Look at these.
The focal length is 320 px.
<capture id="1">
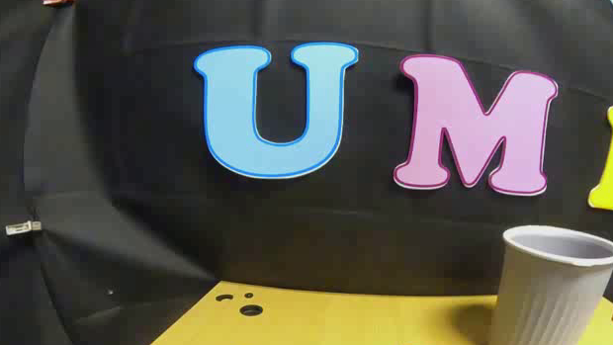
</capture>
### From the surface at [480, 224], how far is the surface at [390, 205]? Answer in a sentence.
The straight-line distance between the surface at [480, 224] and the surface at [390, 205] is 0.220 m.

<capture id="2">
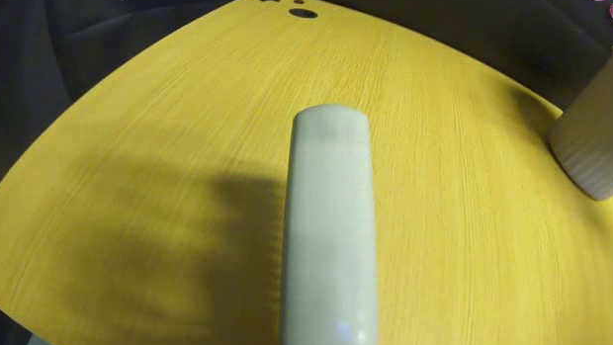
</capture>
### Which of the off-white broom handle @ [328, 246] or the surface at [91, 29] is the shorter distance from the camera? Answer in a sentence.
Between the off-white broom handle @ [328, 246] and the surface at [91, 29], the one that comes first in depth is the off-white broom handle @ [328, 246].

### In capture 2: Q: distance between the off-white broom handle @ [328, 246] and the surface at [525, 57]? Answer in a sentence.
The distance separating the off-white broom handle @ [328, 246] and the surface at [525, 57] is roughly 0.690 m.

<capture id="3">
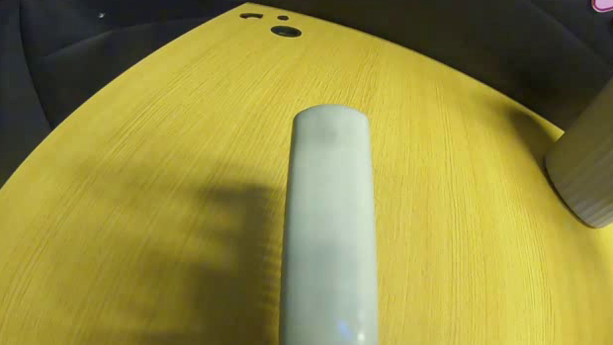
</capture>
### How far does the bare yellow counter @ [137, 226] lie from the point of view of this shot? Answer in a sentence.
The bare yellow counter @ [137, 226] is at a depth of 0.229 m.

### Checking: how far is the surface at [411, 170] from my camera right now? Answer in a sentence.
The surface at [411, 170] is at a depth of 0.334 m.

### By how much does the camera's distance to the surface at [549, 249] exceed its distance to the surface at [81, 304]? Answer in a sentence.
Relative to the surface at [81, 304], the surface at [549, 249] is further back by 0.127 m.

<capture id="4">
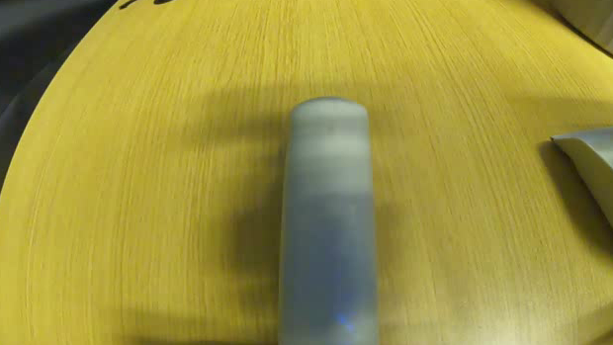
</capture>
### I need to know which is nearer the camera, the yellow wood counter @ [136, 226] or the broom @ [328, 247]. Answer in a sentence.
Looking at the yellow wood counter @ [136, 226] and the broom @ [328, 247], what sits nearer the lens is the broom.

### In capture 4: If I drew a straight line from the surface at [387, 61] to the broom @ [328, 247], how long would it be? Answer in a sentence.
The vector from the surface at [387, 61] to the broom @ [328, 247] has a length of 0.186 m.

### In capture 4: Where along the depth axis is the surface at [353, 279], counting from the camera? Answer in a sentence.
The distance between the camera and the surface at [353, 279] comes out to 0.107 m.

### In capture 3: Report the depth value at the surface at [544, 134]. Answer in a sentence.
From where the picture was taken, the surface at [544, 134] is about 0.511 m away.

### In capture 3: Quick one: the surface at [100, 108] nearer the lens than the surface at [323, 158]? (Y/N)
N

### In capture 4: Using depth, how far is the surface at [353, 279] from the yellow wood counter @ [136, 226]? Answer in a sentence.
The distance from the surface at [353, 279] to the yellow wood counter @ [136, 226] is 0.150 m.

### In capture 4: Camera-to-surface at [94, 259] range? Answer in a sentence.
From where the picture was taken, the surface at [94, 259] is about 0.177 m away.

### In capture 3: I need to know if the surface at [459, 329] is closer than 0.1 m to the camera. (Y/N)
N

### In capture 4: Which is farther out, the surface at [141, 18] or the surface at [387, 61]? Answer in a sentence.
Out of the surface at [141, 18] and the surface at [387, 61], the one further from the camera is the surface at [141, 18].

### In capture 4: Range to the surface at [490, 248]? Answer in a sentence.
The scene depth at the surface at [490, 248] is 0.153 m.

